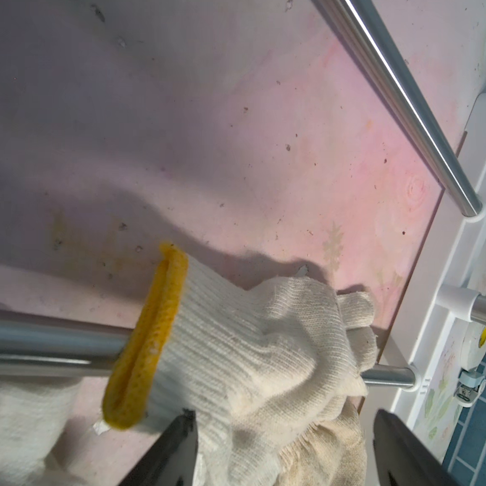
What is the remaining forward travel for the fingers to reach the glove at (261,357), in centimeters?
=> Approx. 2.9 centimetres.
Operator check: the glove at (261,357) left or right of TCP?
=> Left.
